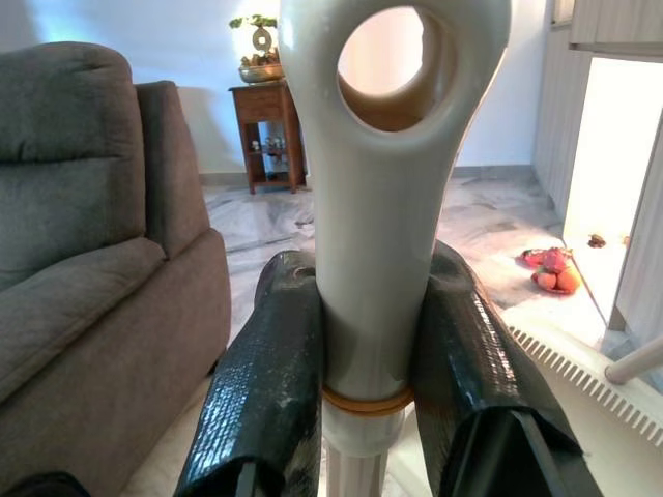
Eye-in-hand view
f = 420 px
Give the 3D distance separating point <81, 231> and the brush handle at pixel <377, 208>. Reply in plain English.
It's about 92.1 cm.

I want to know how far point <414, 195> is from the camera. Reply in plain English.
Roughly 6.3 cm.

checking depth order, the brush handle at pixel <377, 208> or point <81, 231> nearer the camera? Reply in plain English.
Going with the brush handle at pixel <377, 208>.

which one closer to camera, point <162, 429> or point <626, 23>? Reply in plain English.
point <162, 429>

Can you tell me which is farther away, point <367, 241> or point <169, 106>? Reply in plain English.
Point <169, 106> is the farther one.

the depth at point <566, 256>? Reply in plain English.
It's about 143.3 cm away.

